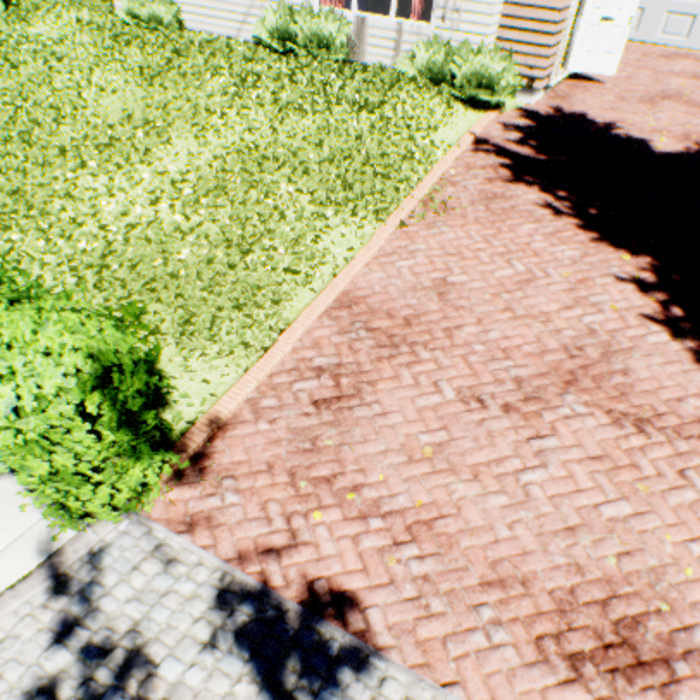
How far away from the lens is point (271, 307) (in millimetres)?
7036

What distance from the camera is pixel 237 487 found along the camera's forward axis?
5.00m

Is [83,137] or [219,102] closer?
[83,137]

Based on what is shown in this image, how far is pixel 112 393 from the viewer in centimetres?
376

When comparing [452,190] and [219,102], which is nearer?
[452,190]

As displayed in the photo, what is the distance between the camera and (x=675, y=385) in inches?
236

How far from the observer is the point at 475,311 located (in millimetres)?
6942

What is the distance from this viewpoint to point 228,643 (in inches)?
151

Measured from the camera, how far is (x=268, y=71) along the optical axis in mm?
11883

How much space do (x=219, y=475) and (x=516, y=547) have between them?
9.03 feet

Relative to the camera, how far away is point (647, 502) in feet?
16.0

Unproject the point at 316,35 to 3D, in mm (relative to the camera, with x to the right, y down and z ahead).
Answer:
(-715, -6648, 12640)

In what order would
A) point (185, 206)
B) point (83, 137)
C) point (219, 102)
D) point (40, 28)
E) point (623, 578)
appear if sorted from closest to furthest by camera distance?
point (623, 578)
point (185, 206)
point (83, 137)
point (219, 102)
point (40, 28)

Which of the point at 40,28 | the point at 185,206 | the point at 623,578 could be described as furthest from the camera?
the point at 40,28

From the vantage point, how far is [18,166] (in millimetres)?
9530

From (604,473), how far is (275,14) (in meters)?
12.3

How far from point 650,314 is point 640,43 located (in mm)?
16406

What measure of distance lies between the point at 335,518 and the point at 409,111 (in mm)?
8924

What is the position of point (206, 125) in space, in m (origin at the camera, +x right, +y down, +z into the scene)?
(-2.70, -4.16, 10.91)

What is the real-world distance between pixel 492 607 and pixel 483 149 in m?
8.58

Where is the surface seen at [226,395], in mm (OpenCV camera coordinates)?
(-1291, 504, 5769)

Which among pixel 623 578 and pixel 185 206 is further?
pixel 185 206

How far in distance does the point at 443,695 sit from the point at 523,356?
3.81 meters
